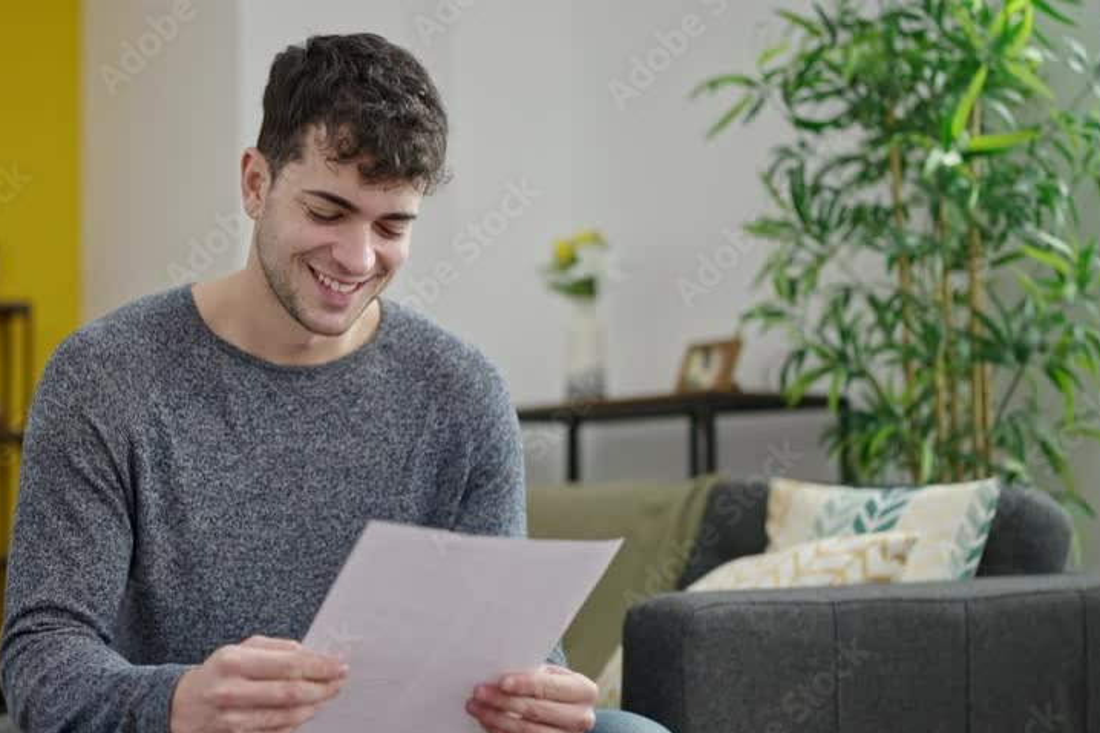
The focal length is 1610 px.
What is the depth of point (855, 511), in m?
2.46
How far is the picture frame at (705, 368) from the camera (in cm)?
414.8
